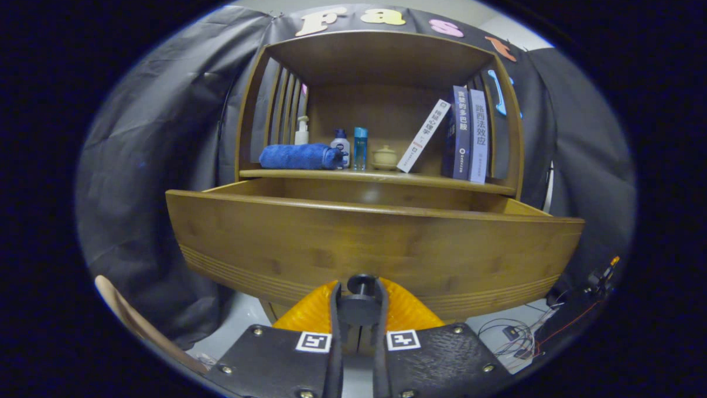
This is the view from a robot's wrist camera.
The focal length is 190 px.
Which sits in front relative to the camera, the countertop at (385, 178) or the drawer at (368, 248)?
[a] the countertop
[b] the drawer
[b]
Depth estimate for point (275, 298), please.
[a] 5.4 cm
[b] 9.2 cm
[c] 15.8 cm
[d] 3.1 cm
[c]
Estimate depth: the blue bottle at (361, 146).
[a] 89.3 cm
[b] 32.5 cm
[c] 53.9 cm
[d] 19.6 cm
[c]
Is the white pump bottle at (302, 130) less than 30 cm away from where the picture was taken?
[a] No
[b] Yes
[a]
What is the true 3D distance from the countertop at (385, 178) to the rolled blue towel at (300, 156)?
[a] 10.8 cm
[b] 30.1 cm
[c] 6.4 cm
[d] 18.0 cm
[d]
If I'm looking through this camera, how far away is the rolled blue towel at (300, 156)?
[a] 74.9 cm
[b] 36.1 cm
[b]
